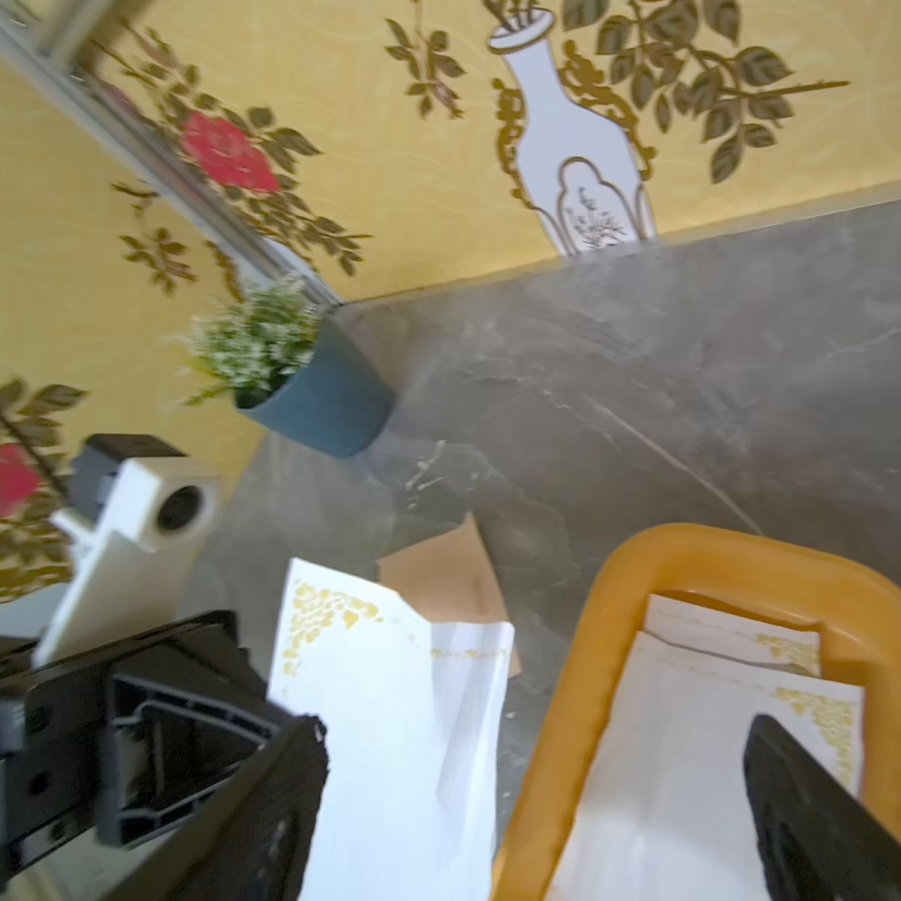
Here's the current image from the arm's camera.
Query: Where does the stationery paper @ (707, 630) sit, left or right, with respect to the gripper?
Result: right
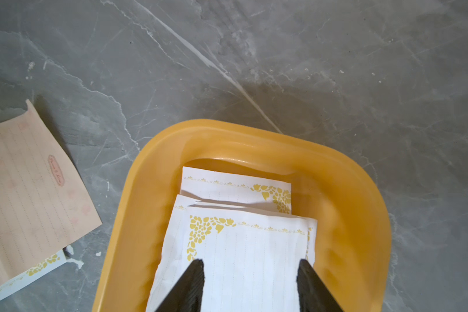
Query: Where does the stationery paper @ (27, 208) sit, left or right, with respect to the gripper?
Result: left
